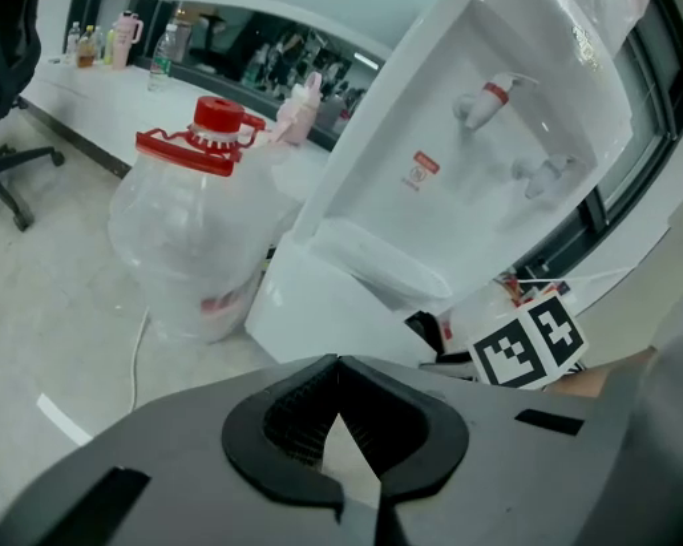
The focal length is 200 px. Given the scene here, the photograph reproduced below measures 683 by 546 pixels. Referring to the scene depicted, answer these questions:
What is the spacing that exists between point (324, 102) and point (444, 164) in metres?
0.87

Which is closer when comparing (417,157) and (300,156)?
(417,157)

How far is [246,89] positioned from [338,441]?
128.2 cm

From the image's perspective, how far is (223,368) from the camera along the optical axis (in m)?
0.45

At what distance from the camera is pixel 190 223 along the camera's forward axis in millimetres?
202

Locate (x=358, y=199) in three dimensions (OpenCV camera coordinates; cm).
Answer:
(2.2, -9.4, 24.9)

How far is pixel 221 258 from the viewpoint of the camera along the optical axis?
0.851 ft

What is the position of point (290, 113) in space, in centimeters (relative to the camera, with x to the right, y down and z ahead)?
(-13.2, -41.7, 42.4)

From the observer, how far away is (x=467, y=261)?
285 mm

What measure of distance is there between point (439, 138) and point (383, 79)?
91 millimetres

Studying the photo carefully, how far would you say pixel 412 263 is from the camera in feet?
0.97

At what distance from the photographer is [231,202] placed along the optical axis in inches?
9.13

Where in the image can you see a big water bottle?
[197, 231]

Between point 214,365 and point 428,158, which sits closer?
point 428,158

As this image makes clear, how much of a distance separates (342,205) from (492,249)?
229mm

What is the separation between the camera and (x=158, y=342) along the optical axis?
15.25 inches

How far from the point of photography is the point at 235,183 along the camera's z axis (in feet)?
0.75

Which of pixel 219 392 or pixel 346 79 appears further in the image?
pixel 346 79
